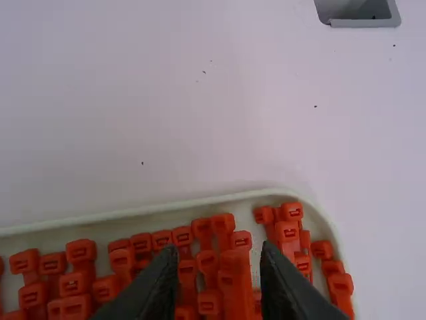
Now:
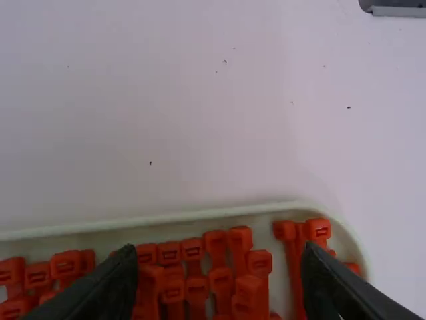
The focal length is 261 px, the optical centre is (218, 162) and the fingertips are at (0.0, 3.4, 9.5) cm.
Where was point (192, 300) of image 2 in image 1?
[182, 279]
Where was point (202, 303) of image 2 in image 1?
[191, 281]
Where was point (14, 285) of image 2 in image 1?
[30, 273]
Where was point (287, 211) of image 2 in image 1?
[265, 197]
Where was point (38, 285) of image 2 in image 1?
[52, 271]
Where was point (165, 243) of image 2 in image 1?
[158, 232]
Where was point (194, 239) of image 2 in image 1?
[183, 227]
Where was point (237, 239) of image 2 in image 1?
[221, 224]
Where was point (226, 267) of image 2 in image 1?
[211, 249]
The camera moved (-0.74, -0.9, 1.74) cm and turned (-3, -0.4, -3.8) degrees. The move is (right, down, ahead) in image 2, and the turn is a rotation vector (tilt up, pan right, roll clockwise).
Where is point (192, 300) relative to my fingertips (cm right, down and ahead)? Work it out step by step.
Match in image 1: (182, 279)
Lens distortion: small
With the camera's turn undone = (182, 279) rotated by (3, 0.4, 3.8) degrees = (178, 260)
Parallax in y = 260 - 300 = -40 px
Pixels from centre = 260 - 162 = 98 px
Depth = (focal length * move down - pixels from centre * move ahead) / parallax = (261 * (-0.9) - 98 * 1.74) / (-40) = (-234.9 - 170.52) / (-40) = -405.42 / (-40) = 10.1 cm
Right of the camera = (x - centre x) * depth / focal length = (192 - 218) * 10.1 / 261 = -1.0 cm
Down from the camera = (y - centre y) * depth / focal length = (300 - 162) * 10.1 / 261 = 5.3 cm
Offset = (right, down, depth) - fingertips = (-1.0, 5.3, 10.1) - (0.0, 3.4, 9.5) = (-1.0, 1.9, 0.6) cm
Between the fingers? no
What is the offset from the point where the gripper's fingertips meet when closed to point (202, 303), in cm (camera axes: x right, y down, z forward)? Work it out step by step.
Match in image 1: (191, 281)
Lens distortion: small
With the camera's turn undone = (191, 281) rotated by (3, 0.4, 3.8) degrees = (186, 263)
Parallax in y = 263 - 303 = -40 px
Pixels from centre = 263 - 162 = 101 px
Depth = (focal length * move down - pixels from centre * move ahead) / parallax = (261 * (-0.9) - 101 * 1.74) / (-40) = (-234.9 - 175.74) / (-40) = -410.64 / (-40) = 10.3 cm
Right of the camera = (x - centre x) * depth / focal length = (202 - 218) * 10.3 / 261 = -0.6 cm
Down from the camera = (y - centre y) * depth / focal length = (303 - 162) * 10.3 / 261 = 5.6 cm
Offset = (right, down, depth) - fingertips = (-0.6, 5.6, 10.3) - (0.0, 3.4, 9.5) = (-0.6, 2.2, 0.8) cm
Between the fingers? no
